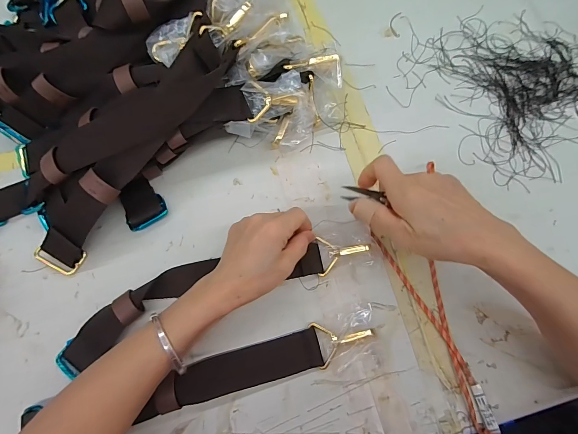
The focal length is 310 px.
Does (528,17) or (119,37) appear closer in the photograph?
(119,37)

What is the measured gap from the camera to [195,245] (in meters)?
0.333

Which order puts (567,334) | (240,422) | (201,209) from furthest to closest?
(201,209)
(240,422)
(567,334)

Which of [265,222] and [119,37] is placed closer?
[265,222]

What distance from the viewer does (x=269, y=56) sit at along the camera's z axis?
0.301m

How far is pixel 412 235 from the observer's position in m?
0.247

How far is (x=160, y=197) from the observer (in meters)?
0.344

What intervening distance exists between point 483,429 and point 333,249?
0.690 feet

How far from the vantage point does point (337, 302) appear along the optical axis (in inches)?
12.52

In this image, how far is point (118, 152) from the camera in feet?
0.981

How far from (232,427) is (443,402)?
7.85 inches

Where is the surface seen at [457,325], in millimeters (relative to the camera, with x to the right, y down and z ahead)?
(169, 109, 311)

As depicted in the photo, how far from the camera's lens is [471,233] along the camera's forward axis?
0.775 ft

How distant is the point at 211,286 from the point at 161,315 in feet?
0.156

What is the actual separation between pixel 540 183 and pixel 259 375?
0.369m

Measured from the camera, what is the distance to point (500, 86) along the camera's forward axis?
37.6 cm

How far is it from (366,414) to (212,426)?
14.4 cm

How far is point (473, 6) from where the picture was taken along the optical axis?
408mm

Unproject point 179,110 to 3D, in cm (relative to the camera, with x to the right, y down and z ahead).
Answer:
(-11.0, -10.6, 30.9)

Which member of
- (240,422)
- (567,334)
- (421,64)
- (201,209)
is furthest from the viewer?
(421,64)

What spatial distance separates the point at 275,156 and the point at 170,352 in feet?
0.736

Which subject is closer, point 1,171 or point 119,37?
point 119,37

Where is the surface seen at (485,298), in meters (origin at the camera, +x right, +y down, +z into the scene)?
(0.203, 0.084, 0.319)
